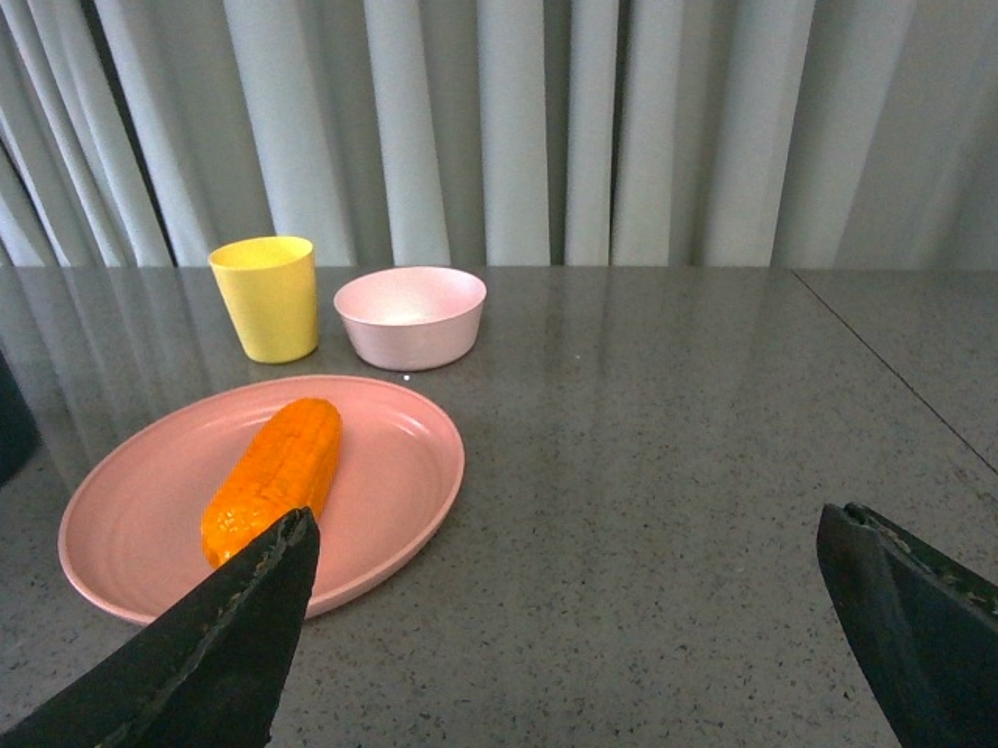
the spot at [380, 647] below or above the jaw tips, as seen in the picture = Below
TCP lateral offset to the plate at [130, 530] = Left 202 mm
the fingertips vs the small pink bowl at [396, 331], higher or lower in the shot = Lower
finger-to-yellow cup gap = 403 mm
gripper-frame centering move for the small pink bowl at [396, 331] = Left 84 mm, down 126 mm
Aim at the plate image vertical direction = Down
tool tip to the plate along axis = 163 mm
